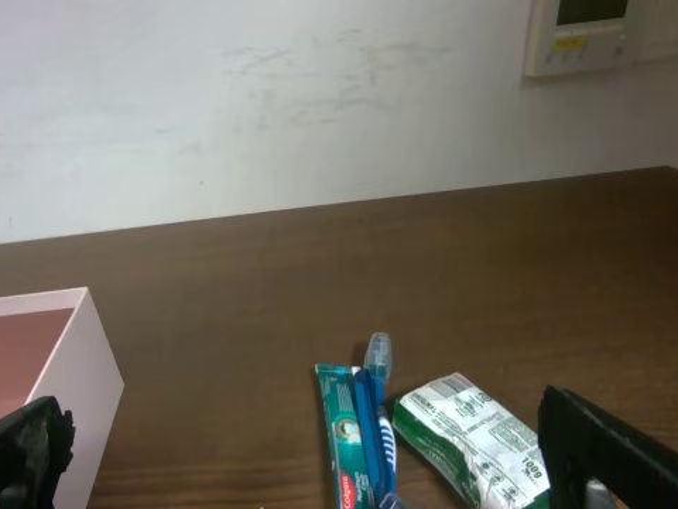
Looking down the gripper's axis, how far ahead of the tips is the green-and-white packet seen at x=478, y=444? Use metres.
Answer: 0.109 metres more.
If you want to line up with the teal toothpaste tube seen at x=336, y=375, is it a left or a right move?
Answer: Right, no doubt.
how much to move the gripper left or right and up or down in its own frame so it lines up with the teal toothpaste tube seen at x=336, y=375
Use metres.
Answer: Move the gripper 0.037 metres to the right and 0.147 metres down.
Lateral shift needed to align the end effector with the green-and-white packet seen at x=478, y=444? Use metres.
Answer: Roughly 0.104 metres to the right.
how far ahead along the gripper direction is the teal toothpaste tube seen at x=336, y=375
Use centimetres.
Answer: Approx. 19.3 centimetres.
